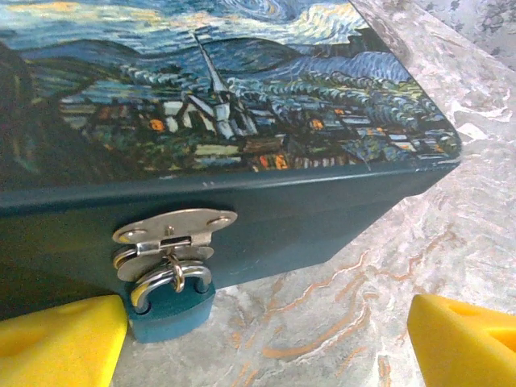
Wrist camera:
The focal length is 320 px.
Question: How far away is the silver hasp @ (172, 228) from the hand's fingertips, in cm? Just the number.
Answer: 4.4

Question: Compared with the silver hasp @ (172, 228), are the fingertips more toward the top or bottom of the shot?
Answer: bottom

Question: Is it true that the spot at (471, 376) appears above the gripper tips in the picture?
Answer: no

